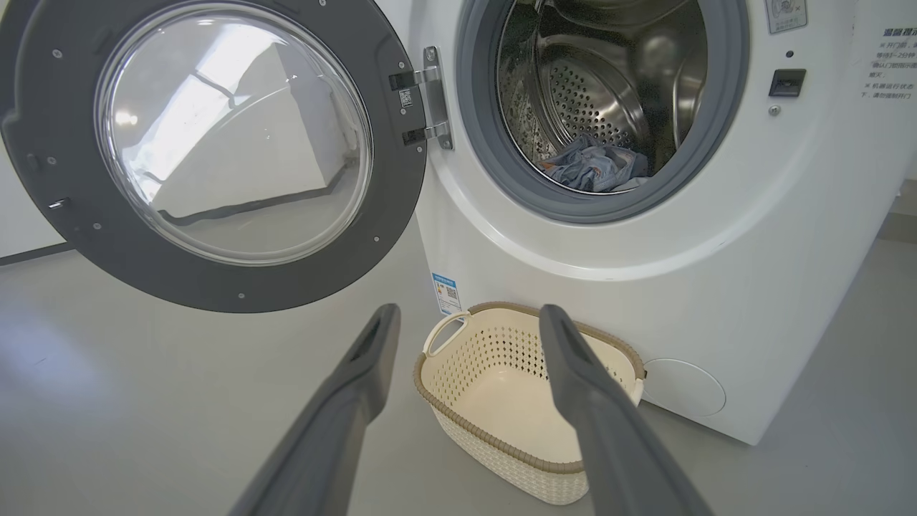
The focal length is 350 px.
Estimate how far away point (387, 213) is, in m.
0.513
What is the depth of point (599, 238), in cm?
44.6
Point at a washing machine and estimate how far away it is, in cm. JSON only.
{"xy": [361, 108], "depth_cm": 43.6}
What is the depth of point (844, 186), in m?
0.263
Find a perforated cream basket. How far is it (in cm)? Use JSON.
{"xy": [482, 375], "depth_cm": 60.6}
